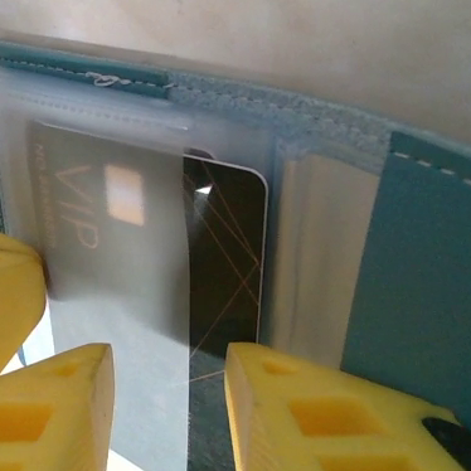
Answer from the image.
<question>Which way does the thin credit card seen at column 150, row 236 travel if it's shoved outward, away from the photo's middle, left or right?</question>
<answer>Left</answer>
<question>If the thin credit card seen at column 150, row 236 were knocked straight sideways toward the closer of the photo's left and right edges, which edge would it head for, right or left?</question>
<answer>Left</answer>
